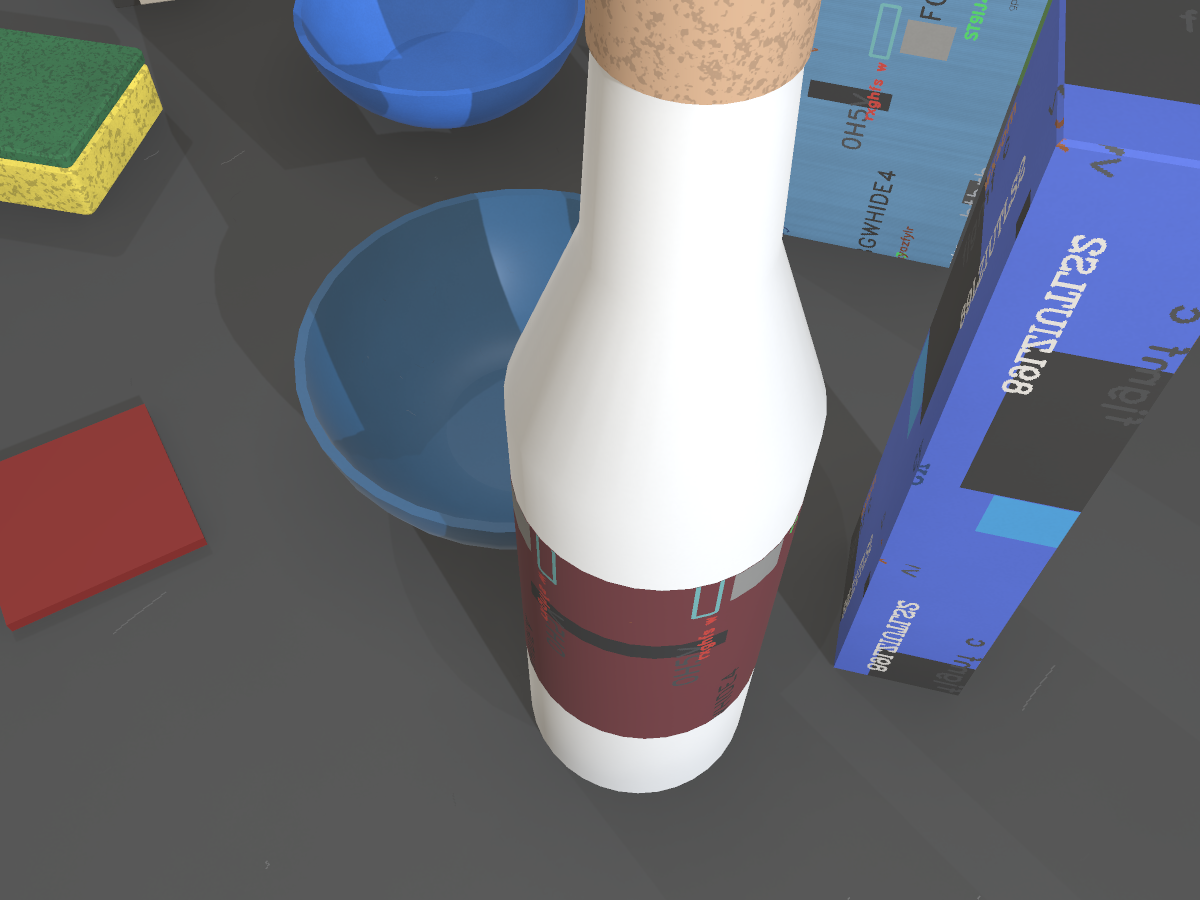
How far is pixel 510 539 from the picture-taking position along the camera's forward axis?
0.307 meters

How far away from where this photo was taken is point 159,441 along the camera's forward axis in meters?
0.368

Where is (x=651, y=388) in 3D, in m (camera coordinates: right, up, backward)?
(0.008, 0.010, -0.180)

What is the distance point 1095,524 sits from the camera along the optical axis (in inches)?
14.15

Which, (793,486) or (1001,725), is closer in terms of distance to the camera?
(793,486)

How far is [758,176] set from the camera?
15.5cm

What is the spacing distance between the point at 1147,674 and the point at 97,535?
0.314 metres

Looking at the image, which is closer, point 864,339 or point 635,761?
point 635,761

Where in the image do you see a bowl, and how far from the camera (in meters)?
(439, 54), 0.486 meters

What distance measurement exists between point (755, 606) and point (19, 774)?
0.210m

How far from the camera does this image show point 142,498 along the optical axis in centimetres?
35.6

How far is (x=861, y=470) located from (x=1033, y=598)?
0.213ft

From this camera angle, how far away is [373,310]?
14.58 inches

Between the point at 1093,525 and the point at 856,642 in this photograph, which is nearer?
the point at 856,642

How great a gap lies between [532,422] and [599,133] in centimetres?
5.9

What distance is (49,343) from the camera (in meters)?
0.397

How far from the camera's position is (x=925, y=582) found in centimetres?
28.2

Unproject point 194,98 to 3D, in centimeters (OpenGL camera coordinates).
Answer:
(-16.8, 14.5, -47.3)
